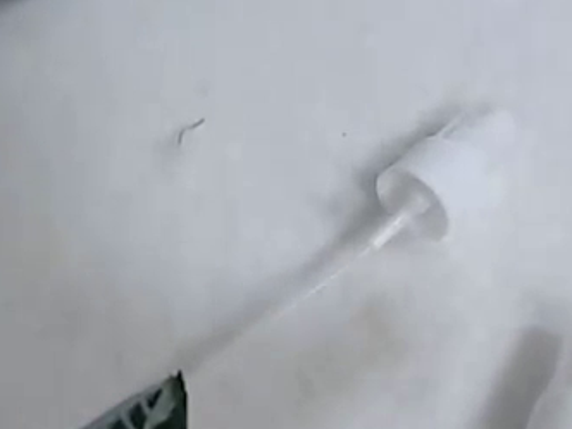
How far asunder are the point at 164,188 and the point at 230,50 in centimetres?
5.3

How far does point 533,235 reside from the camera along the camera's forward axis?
0.700 ft

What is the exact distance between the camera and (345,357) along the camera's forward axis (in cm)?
19.4

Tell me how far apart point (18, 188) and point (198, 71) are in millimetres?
65

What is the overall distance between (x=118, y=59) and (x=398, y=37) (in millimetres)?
87

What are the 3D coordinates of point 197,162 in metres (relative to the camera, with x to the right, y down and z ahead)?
(-0.025, -0.015, 0.220)

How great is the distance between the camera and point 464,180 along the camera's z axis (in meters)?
0.21

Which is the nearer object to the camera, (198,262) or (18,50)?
(198,262)

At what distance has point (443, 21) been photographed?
0.821 feet

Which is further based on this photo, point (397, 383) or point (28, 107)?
point (28, 107)

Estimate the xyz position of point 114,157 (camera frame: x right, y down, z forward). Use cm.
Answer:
(-4.9, -1.6, 22.0)

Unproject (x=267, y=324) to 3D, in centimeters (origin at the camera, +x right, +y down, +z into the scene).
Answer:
(-0.5, 2.8, 19.8)

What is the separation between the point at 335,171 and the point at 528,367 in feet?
0.24

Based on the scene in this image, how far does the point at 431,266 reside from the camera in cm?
20.8

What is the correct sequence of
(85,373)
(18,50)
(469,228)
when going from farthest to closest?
(18,50)
(469,228)
(85,373)

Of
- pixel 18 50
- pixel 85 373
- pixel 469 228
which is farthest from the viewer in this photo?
pixel 18 50

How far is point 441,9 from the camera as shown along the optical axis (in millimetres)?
253

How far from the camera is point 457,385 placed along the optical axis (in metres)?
0.19

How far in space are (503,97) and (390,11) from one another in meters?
0.05

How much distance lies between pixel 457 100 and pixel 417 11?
0.119ft

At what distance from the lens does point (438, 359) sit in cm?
19.5

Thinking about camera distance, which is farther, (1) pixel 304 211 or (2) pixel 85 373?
(1) pixel 304 211

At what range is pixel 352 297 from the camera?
202 millimetres
